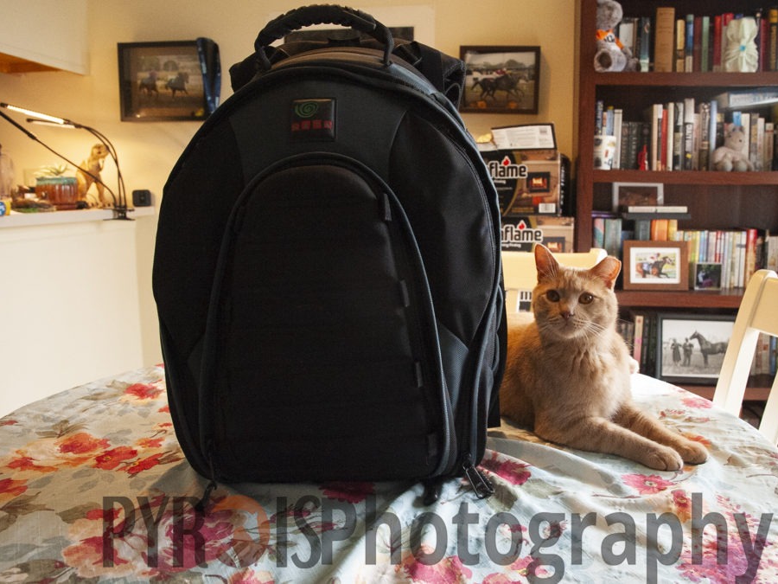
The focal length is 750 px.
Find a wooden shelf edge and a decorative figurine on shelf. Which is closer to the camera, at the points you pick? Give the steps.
Wooden shelf edge: at (729, 79), depth ≈ 218.9 cm
Decorative figurine on shelf: at (94, 177), depth ≈ 257.0 cm
Depths: 218.9 < 257.0
Answer: wooden shelf edge
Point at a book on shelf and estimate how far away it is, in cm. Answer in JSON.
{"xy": [755, 97], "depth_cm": 229.8}
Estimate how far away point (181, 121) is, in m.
2.631
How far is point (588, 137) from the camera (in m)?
2.262
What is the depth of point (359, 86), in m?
1.005
